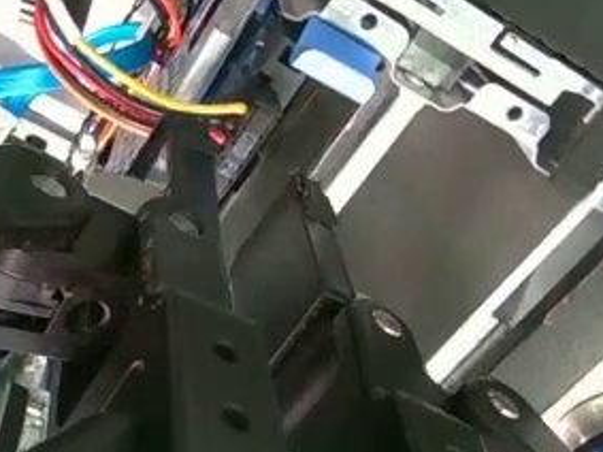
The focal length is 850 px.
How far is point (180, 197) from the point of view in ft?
0.40

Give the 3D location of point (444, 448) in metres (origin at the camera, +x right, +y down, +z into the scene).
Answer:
(0.015, 0.024, 0.095)

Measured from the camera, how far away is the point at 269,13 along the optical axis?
175mm

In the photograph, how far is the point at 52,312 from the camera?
103 mm

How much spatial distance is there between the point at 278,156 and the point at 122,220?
0.07 m

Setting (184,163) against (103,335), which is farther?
(184,163)

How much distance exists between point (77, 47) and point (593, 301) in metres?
0.12

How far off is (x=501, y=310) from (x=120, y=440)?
125 millimetres

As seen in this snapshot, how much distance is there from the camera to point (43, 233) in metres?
0.10

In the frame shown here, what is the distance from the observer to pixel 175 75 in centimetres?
19.5

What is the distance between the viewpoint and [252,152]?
178mm

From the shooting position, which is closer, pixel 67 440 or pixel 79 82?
pixel 67 440

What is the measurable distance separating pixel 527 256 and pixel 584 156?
26mm

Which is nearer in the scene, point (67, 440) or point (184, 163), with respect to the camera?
point (67, 440)

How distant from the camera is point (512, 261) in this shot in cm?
19.7

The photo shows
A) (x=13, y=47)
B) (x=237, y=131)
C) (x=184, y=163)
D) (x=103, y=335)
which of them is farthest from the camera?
(x=13, y=47)

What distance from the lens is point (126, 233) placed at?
0.368ft

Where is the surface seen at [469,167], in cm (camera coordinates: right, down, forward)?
(4.9, -1.7, 26.1)

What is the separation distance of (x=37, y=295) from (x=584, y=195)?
0.12 meters

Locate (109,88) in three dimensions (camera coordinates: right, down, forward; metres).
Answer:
(-0.040, -0.029, 0.173)

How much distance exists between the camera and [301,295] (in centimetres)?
12.9

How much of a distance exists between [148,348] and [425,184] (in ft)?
0.67

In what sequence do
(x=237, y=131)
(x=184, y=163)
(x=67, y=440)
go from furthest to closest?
(x=237, y=131) → (x=184, y=163) → (x=67, y=440)
